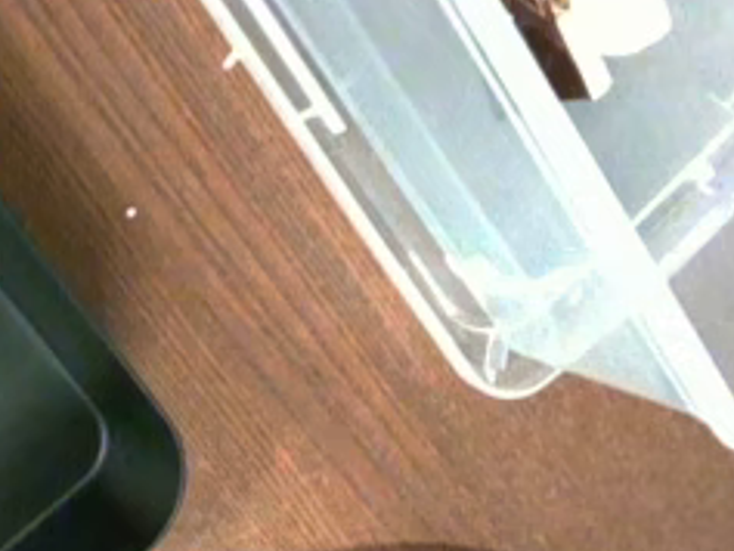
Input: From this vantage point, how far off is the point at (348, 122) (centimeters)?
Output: 30.8 centimeters
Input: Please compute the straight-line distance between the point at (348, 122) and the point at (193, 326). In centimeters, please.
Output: 7.7 centimeters
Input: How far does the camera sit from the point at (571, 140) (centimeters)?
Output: 21.6 centimeters
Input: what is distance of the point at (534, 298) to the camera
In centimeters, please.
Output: 32.6 centimeters
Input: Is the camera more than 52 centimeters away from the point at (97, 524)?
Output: no
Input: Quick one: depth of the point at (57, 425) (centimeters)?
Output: 27.0 centimeters
